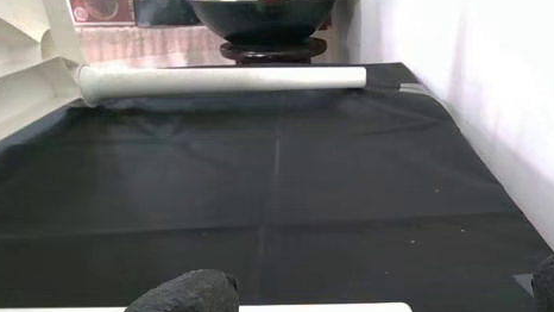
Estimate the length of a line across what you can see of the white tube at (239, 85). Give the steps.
Actual span ≈ 37.4 cm
Edge pixels: (80, 85), (364, 85)
Apparent span = 364 - 80 = 284 px
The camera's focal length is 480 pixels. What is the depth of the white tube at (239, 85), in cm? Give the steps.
Depth = focal length · actual span / apparent span = 480 · 37.4 / 284 = 63.2 cm
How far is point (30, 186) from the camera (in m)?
0.447
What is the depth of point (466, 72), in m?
0.563
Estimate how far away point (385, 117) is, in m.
0.605
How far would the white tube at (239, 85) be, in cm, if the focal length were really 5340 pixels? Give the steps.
Depth = focal length · actual span / apparent span = 5340 · 37.4 / 284 = 703.2 cm
